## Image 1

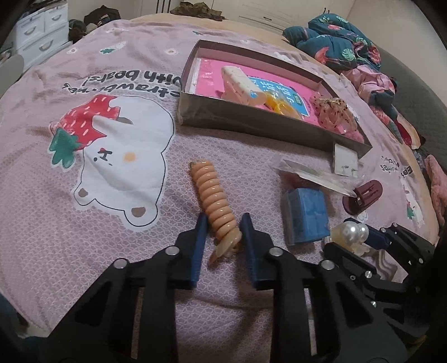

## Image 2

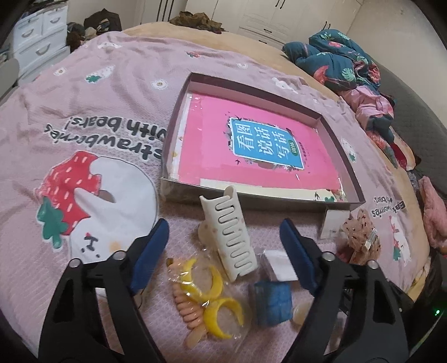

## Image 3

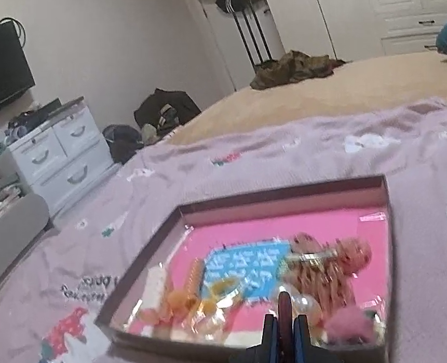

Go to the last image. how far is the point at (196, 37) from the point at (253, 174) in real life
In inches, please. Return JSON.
{"result_in": 125.6}
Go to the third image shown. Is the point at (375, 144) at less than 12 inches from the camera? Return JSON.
{"result": false}
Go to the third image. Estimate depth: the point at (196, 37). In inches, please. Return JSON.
{"result_in": 129.1}
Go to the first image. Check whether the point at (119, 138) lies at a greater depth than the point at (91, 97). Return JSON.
{"result": false}
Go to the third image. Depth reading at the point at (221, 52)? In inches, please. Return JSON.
{"result_in": 134.3}
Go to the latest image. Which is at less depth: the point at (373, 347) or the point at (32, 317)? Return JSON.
{"result": "point at (373, 347)"}
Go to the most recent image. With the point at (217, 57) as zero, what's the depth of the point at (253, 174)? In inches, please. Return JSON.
{"result_in": -114.0}
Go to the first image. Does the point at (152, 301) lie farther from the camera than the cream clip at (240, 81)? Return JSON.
{"result": false}
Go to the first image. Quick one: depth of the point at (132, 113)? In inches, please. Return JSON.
{"result_in": 6.2}
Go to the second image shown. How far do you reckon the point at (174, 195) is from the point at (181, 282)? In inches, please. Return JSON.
{"result_in": 3.0}
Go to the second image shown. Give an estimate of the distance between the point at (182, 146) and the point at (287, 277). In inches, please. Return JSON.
{"result_in": 7.2}
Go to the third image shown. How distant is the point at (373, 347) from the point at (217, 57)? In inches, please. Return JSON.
{"result_in": 142.4}
